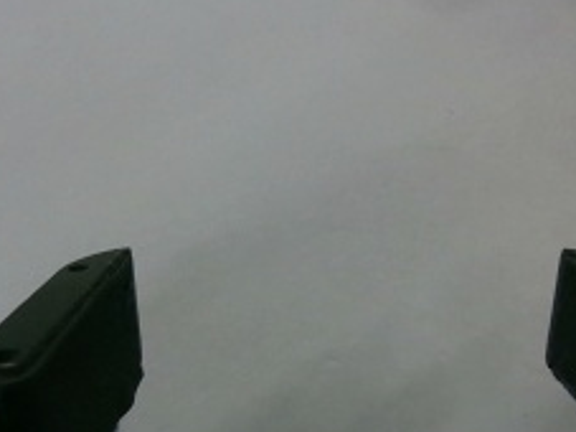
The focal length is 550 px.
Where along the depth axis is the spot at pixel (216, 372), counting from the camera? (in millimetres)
138 millimetres
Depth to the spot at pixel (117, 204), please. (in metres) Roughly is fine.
0.17 metres
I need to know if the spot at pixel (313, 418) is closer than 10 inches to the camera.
Yes
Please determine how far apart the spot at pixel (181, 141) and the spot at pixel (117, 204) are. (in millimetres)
30 millimetres
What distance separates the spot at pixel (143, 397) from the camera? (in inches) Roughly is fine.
5 inches
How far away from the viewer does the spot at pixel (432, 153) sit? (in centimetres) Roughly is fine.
17 centimetres
